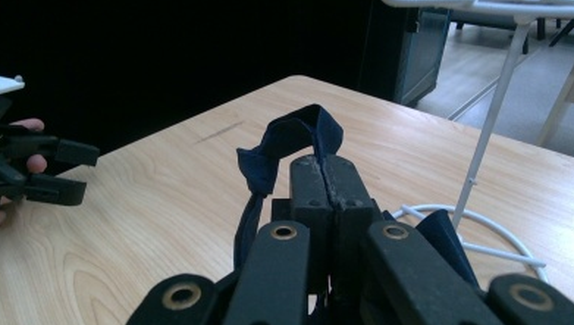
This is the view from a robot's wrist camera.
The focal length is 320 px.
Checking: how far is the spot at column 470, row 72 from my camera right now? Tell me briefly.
Approximately 2.3 m.
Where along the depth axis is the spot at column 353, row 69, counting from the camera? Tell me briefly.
Depth: 1.4 m.
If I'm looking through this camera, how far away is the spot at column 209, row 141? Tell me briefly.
Estimated at 0.4 m.
